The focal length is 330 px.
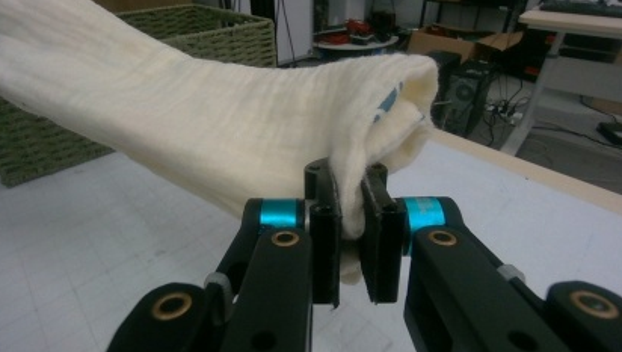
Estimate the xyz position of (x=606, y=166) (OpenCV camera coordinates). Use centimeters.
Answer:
(136.4, -4.2, 151.4)

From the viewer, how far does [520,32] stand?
234.1cm

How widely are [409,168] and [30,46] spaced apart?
347 millimetres

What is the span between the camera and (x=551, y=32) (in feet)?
7.166

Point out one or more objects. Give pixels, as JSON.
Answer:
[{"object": "towel", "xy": [193, 121]}]

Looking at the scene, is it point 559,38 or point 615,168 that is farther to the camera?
point 615,168

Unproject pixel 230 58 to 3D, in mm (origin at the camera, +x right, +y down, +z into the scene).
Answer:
(-118, -172, 478)

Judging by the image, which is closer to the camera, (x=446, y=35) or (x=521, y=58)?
(x=521, y=58)

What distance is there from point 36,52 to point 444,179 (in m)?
0.365

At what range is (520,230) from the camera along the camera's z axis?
303 millimetres

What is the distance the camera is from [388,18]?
313.2cm

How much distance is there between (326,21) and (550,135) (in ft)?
6.809

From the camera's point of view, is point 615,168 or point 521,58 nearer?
point 615,168

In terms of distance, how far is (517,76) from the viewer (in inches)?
96.46

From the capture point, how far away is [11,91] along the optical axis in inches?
7.32

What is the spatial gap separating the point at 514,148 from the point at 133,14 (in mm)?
1587

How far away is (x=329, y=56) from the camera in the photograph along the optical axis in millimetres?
2865

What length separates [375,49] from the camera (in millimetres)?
2828
